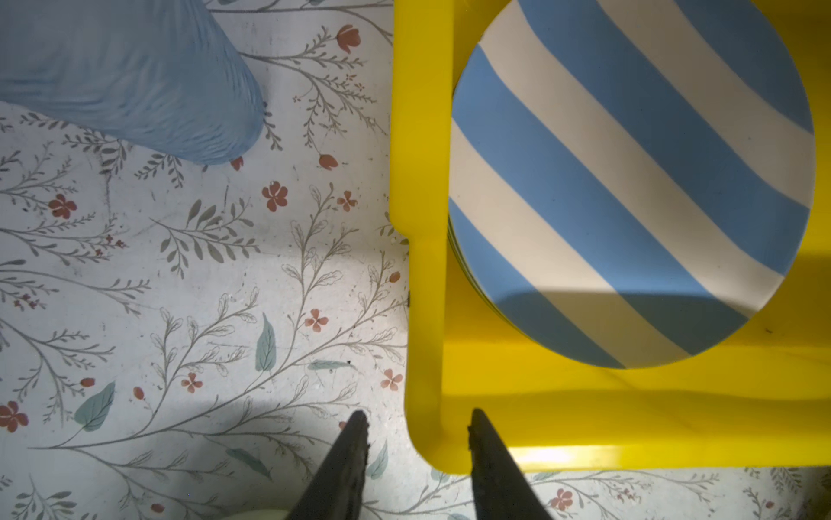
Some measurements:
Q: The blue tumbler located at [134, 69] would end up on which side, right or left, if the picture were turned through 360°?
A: left
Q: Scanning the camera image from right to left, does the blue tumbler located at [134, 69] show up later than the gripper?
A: yes
